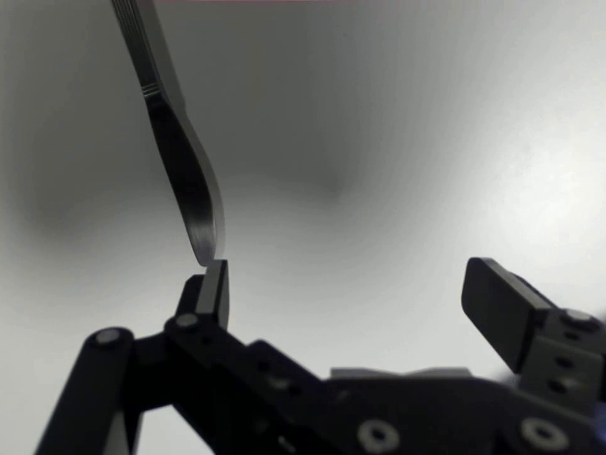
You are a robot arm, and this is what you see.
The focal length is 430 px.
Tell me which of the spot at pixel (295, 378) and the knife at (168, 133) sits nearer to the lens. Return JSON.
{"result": "spot at pixel (295, 378)"}
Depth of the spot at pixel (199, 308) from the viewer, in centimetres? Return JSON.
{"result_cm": 12.0}
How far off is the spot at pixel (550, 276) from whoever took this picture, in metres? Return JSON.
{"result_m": 0.247}
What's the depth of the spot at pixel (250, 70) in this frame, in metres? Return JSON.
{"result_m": 0.218}
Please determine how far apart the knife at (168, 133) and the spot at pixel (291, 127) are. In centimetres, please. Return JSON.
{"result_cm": 6.6}
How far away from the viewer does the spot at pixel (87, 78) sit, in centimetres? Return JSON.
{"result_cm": 22.0}
